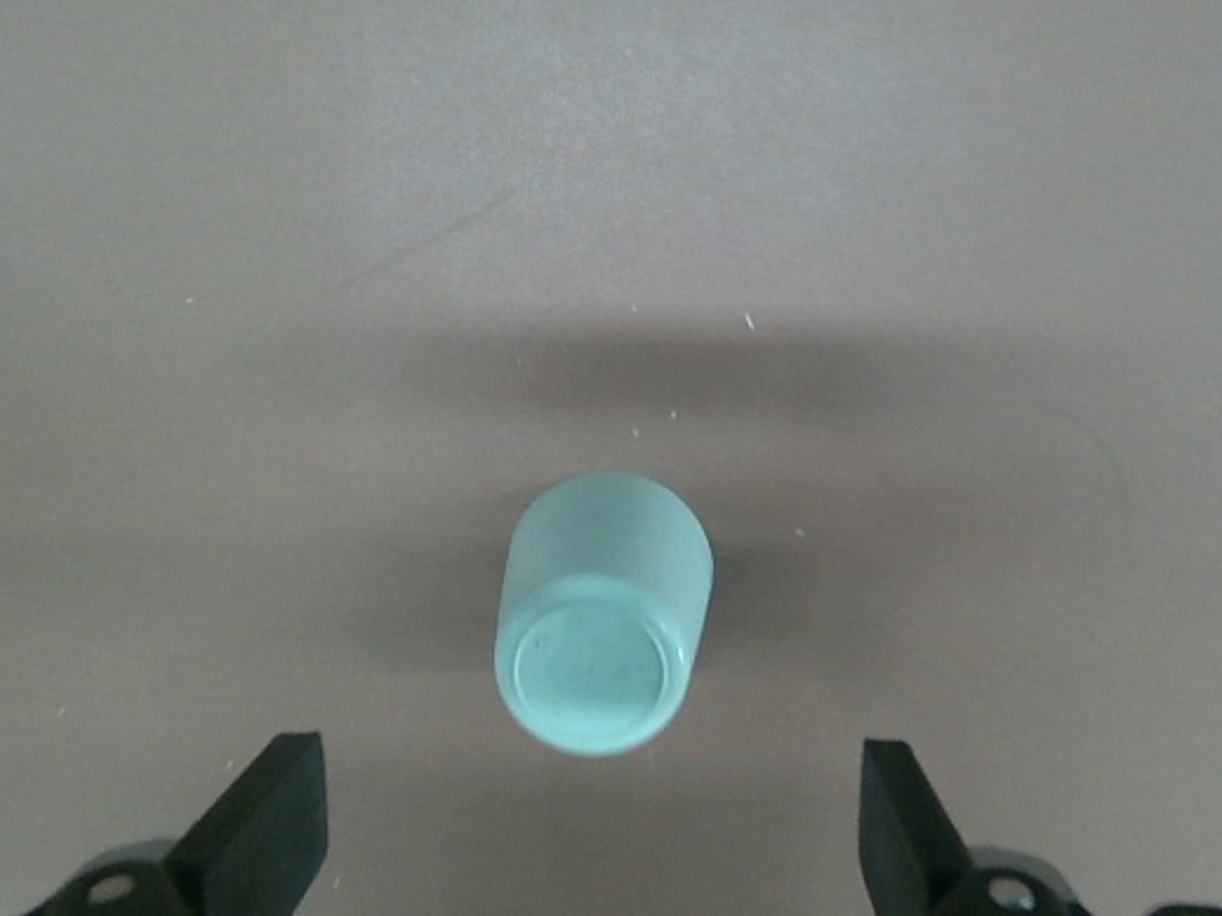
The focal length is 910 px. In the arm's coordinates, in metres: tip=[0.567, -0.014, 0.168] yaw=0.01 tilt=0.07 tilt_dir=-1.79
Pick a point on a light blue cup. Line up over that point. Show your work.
Light blue cup: at (613, 561)
Spot straight below the gripper: (628, 566)
Gap right in the picture ~ -0.005 m
Gap up in the picture ~ 0.001 m
Picture right, in the arm's axes = (cos(yaw), sin(yaw)) = (cos(0.01), sin(0.01)) = (1.000, 0.010)
Picture up, in the arm's axes = (-sin(yaw), cos(yaw)) = (-0.010, 1.000)
Move = gap right * picture right + gap up * picture up = -0.005 * (1.000, 0.010) + 0.001 * (-0.010, 1.000) = (-0.005, 0.001) m
Target = tip + move = (0.567, -0.014) + (-0.005, 0.001) = (0.562, -0.013) m
Length of the move = sqrt((-0.005)**2 + 0.001**2) = 0.005 m
Lined up to begin with (within 0.02 m)? 0.005 < 0.02, so yes
